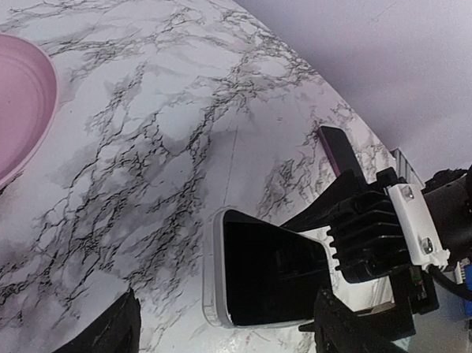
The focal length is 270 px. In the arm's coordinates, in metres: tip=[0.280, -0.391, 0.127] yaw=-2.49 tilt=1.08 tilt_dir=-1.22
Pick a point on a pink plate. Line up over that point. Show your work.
Pink plate: pixel (11, 100)
Where the gripper would land: (153, 312)
Error right in the image: about -0.170 m
Error up in the image: about 0.155 m
Image right, in the arm's axes = (cos(yaw), sin(yaw)) = (cos(-2.49), sin(-2.49)) = (-0.795, -0.606)
Image up, in the arm's axes = (-sin(yaw), cos(yaw)) = (0.606, -0.795)
Move = error right * image right + error up * image up = -0.170 * (-0.795, -0.606) + 0.155 * (0.606, -0.795) = (0.229, -0.020) m
New position = tip + move = (0.280, -0.391) + (0.229, -0.020) = (0.509, -0.411) m
Distance to move = sqrt(0.229^2 + (-0.020)^2) = 0.230 m
Lined up before the move (within 0.02 m)? 0.230 >= 0.02, so no
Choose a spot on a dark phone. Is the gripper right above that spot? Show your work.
Dark phone: pixel (275, 291)
Where the gripper would land: (153, 312)
Error right in the image: about 0.054 m
Error up in the image: about 0.012 m
Image right, in the arm's axes = (cos(yaw), sin(yaw)) = (cos(-2.49), sin(-2.49)) = (-0.795, -0.606)
Image up, in the arm's axes = (-sin(yaw), cos(yaw)) = (0.606, -0.795)
Move = error right * image right + error up * image up = 0.054 * (-0.795, -0.606) + 0.012 * (0.606, -0.795) = (-0.036, -0.042) m
New position = tip + move = (0.280, -0.391) + (-0.036, -0.042) = (0.244, -0.433) m
Distance to move = sqrt((-0.036)^2 + (-0.042)^2) = 0.055 m
Lined up (within 0.02 m)? 0.055 >= 0.02, so no
